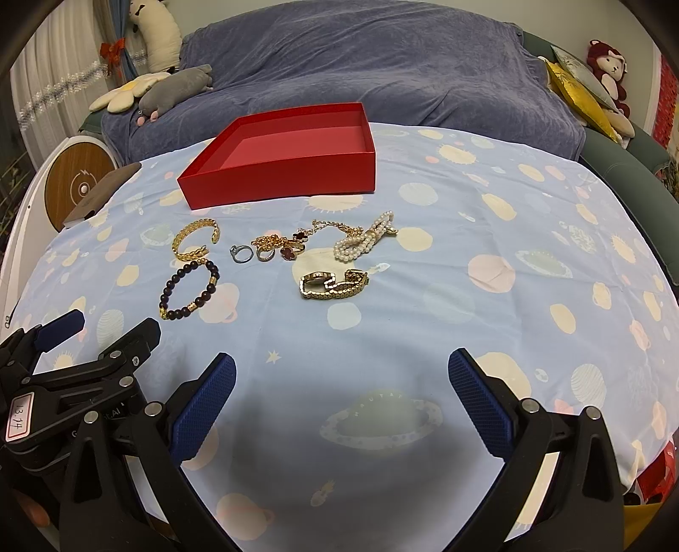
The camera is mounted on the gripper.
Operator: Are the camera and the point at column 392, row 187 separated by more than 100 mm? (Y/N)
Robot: Y
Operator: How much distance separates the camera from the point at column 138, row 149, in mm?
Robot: 843 mm
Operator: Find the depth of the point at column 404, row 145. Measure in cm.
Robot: 37.2 cm
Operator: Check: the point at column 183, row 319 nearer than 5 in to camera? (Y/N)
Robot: N
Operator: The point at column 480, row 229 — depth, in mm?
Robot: 242 mm
